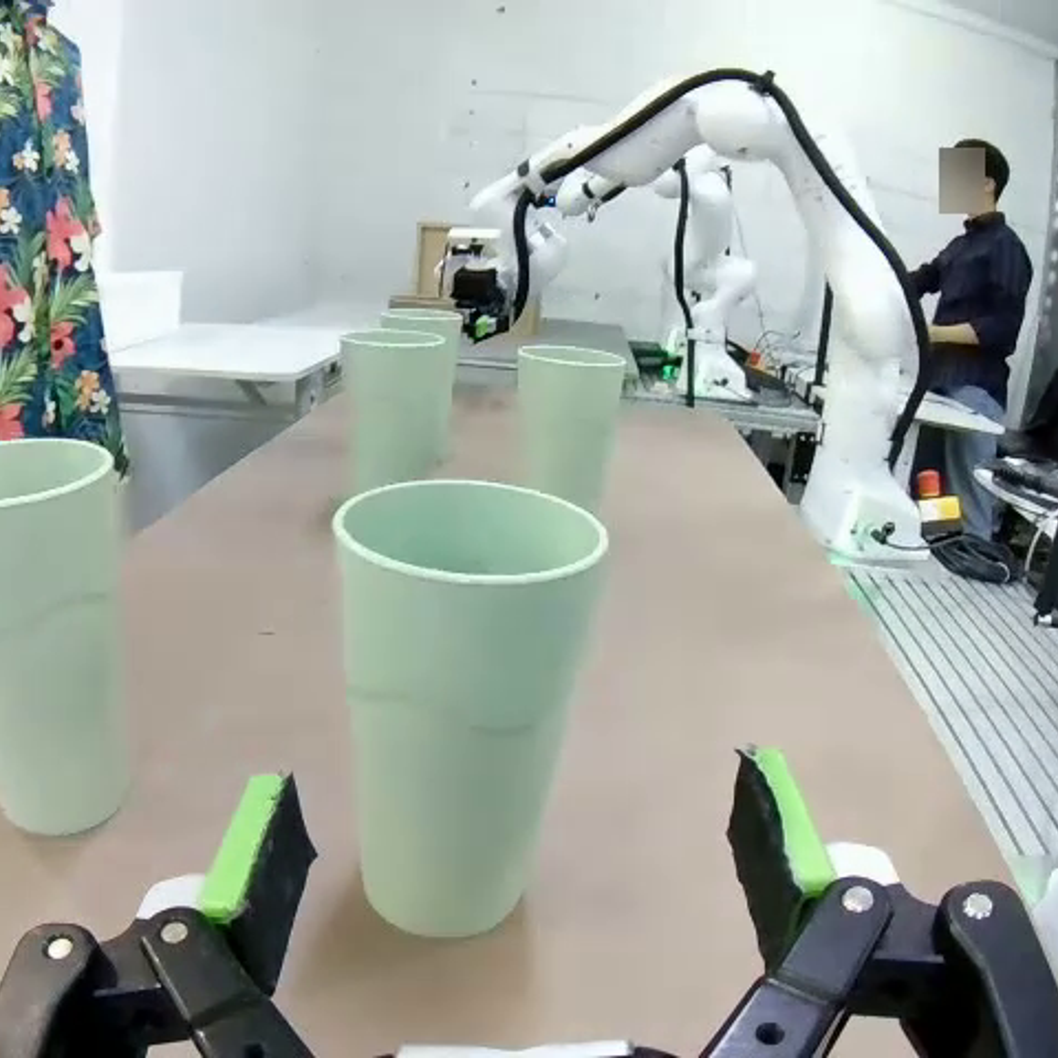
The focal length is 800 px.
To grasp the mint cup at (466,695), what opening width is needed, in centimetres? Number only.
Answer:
7.1
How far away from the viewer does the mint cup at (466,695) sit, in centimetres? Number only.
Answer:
23.8
